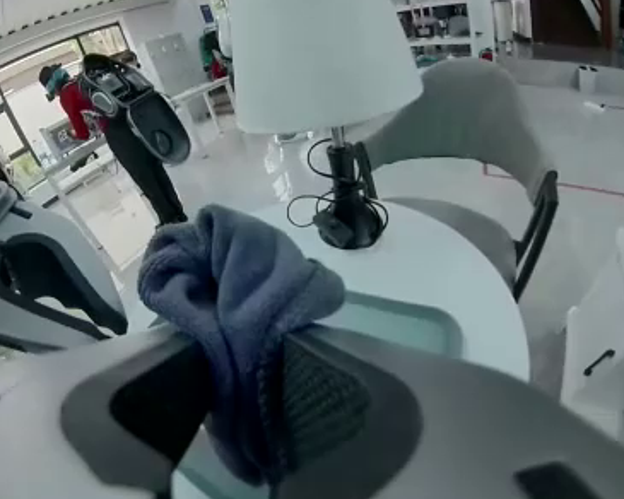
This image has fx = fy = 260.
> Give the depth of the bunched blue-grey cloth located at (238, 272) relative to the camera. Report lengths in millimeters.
98 millimeters
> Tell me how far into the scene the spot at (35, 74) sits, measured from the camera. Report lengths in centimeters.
190.7 centimeters
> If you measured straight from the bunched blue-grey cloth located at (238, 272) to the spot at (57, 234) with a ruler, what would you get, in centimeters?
13.2 centimeters
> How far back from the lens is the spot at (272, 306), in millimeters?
100 millimeters
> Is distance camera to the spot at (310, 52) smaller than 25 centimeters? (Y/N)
Y
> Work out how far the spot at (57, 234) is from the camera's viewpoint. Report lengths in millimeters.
114 millimeters
